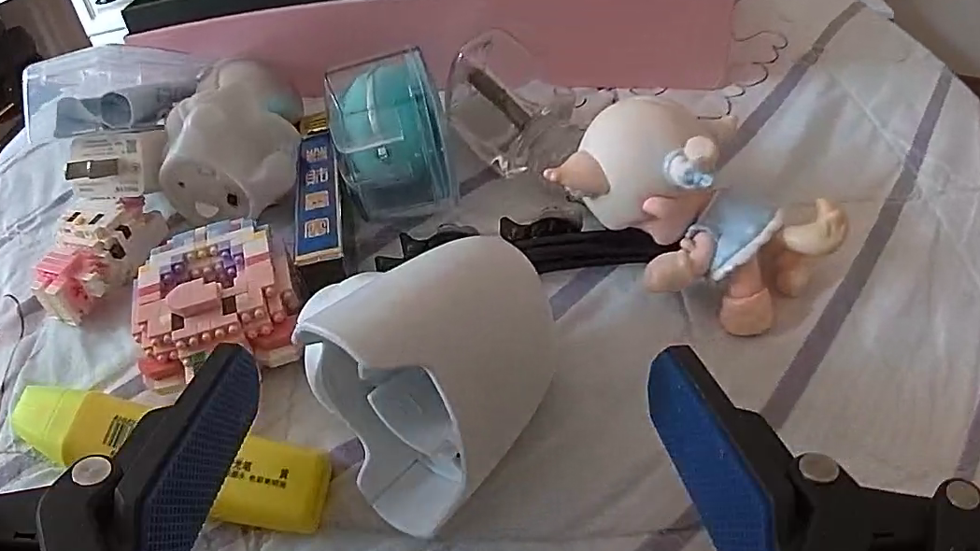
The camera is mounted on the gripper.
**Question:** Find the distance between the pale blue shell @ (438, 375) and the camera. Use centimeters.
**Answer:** 9.8 cm

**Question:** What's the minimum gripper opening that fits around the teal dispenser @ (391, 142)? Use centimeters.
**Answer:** 3.2 cm

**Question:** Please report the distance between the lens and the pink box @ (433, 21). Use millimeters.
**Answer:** 223 mm

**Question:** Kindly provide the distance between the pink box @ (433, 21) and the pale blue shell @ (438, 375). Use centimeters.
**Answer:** 16.2 cm

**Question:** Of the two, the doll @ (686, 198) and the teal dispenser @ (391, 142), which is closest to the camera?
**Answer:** The doll

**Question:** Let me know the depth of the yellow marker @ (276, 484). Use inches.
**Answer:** 4.5 in

